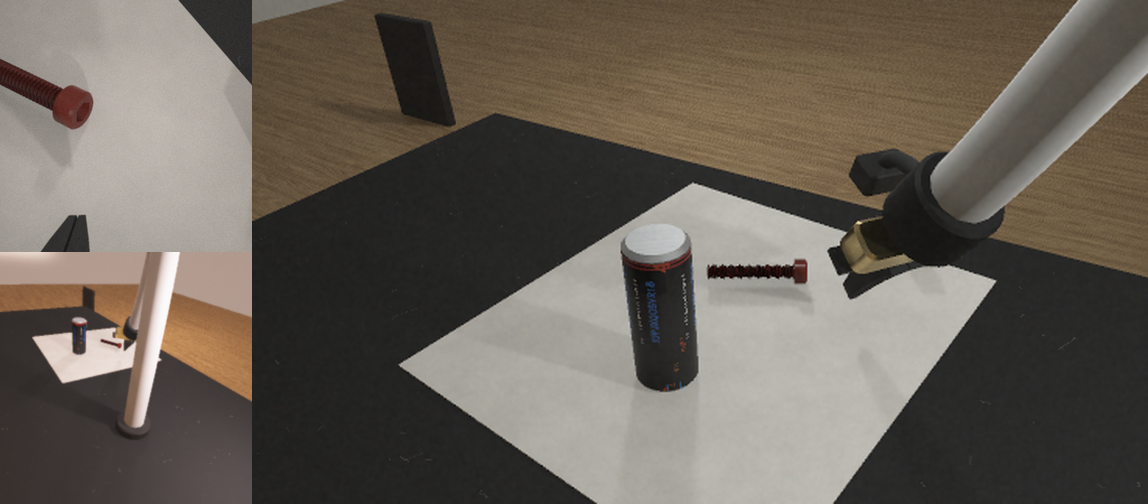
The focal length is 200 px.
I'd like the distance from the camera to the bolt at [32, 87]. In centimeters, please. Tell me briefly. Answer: The depth at the bolt at [32, 87] is 12.2 centimetres.
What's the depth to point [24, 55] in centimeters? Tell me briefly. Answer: The distance from the camera to point [24, 55] is 15.5 centimetres.
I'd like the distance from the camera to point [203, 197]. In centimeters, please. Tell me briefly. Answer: The distance from the camera to point [203, 197] is 11.0 centimetres.
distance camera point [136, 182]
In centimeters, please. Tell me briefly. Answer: The camera sees point [136, 182] at a depth of 11.6 centimetres.
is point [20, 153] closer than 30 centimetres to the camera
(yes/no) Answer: Yes
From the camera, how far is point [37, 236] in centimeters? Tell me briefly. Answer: From the lens, point [37, 236] is about 11.2 centimetres away.
